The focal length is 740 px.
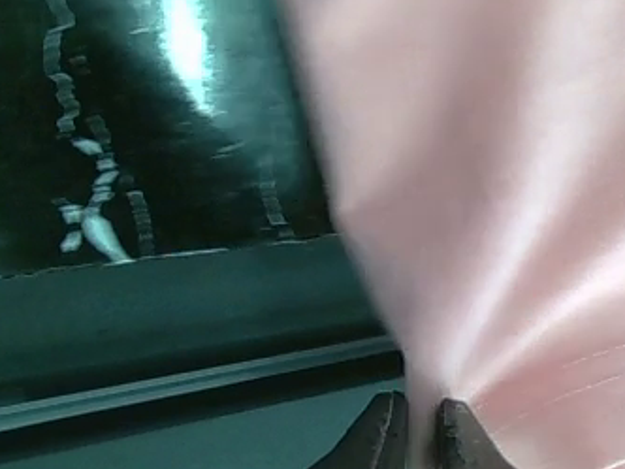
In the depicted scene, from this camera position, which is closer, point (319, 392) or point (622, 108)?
point (622, 108)

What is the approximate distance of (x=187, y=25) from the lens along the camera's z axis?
0.503 ft

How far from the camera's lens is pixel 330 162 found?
17.2 cm

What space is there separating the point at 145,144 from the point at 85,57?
19mm

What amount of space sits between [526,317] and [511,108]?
50mm

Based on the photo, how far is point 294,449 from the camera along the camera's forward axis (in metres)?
0.195

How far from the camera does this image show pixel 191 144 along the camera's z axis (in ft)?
0.530

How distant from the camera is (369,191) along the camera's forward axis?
174 millimetres

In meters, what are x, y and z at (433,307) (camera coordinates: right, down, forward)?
(0.029, 0.017, 0.172)

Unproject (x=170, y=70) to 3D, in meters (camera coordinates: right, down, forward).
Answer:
(-0.027, -0.032, 0.155)

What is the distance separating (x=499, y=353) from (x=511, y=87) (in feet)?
0.206

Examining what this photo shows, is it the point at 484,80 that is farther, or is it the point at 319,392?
the point at 319,392

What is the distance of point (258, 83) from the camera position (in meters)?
0.162

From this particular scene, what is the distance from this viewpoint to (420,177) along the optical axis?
174mm

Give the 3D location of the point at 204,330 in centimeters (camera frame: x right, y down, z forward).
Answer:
(-2.5, 2.3, 17.8)

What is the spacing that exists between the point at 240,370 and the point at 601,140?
106mm

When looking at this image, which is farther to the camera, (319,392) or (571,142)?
(319,392)

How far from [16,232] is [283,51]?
6.5 cm

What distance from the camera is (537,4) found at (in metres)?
0.164

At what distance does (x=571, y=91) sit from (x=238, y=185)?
0.079m

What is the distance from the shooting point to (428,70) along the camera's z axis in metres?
0.168
